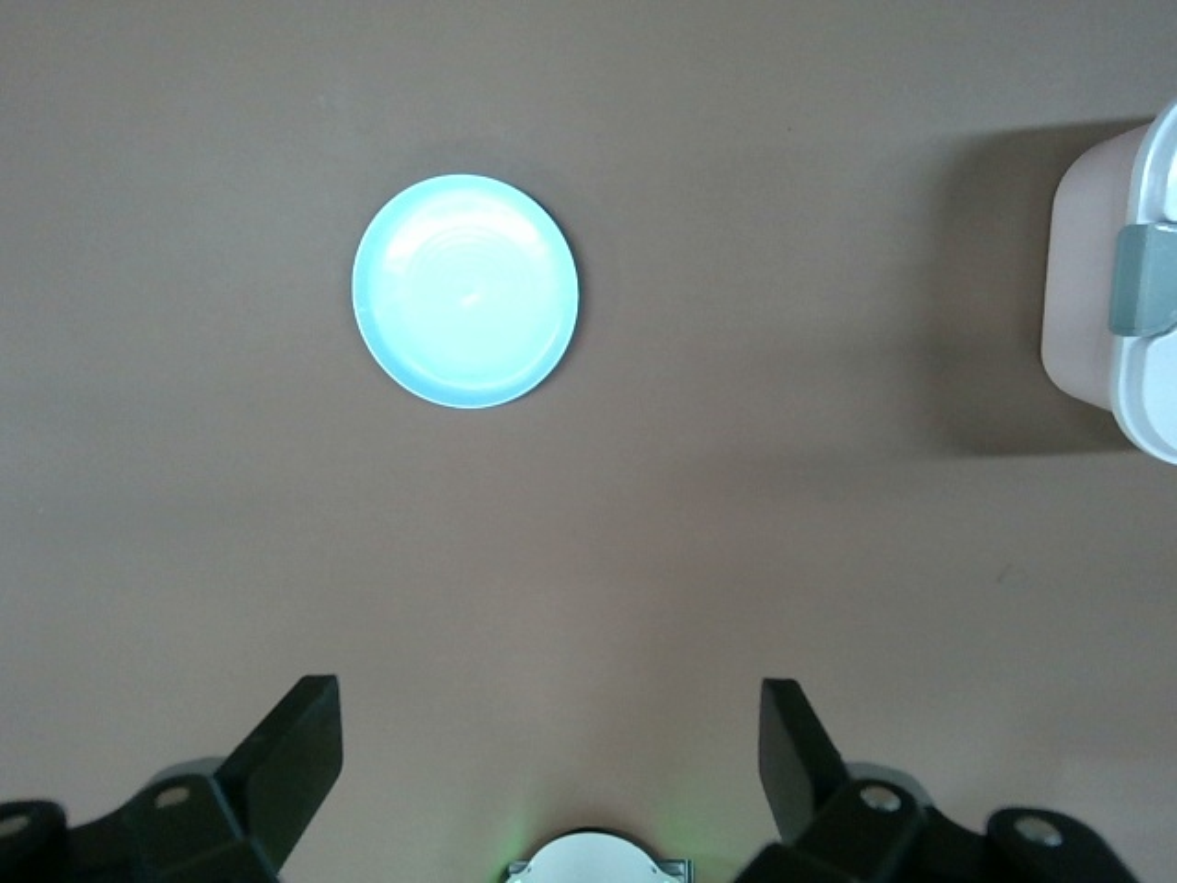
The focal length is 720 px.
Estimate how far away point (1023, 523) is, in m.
0.611
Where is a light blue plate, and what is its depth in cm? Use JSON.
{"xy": [464, 275], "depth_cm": 57.9}
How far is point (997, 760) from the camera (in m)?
0.667
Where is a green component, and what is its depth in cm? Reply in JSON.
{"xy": [1146, 247], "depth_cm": 40.8}
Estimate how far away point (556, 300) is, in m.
0.578
